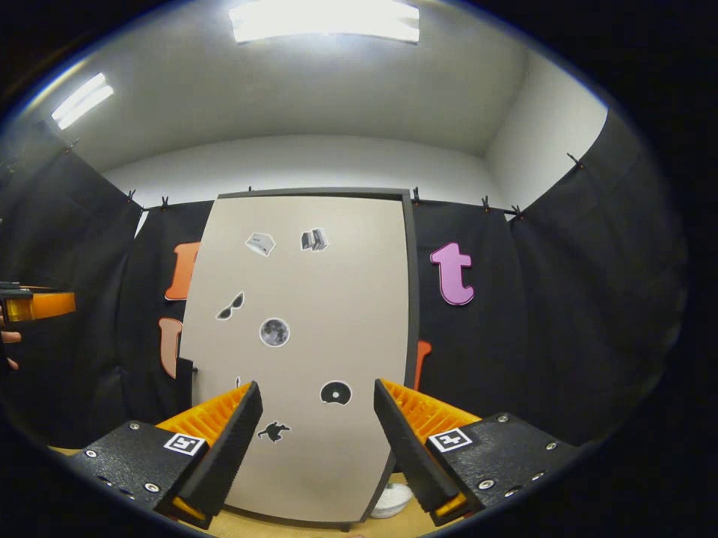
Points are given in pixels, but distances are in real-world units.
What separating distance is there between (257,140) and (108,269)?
66.48 inches

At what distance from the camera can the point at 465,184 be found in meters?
1.606

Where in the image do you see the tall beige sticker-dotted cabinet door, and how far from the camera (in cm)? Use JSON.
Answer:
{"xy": [313, 337], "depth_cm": 35.9}

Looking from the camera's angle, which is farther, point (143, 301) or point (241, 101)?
point (241, 101)

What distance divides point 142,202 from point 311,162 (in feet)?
4.812

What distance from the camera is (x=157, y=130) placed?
1147 millimetres

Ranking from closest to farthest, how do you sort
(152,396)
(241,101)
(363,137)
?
(152,396) → (241,101) → (363,137)

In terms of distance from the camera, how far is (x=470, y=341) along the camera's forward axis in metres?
0.738

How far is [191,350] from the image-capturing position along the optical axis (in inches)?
12.80

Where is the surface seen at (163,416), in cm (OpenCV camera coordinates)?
(-74.5, 68.8, 54.1)

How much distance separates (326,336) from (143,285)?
886 mm

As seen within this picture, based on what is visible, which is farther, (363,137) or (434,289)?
(363,137)

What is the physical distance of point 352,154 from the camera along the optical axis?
5.524 ft

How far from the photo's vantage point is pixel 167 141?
133.2 centimetres

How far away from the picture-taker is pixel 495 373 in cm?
68.4

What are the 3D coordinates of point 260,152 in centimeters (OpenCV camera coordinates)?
(-74.9, -109.6, 162.4)

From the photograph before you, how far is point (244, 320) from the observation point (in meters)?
0.359

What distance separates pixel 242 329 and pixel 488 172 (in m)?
2.173
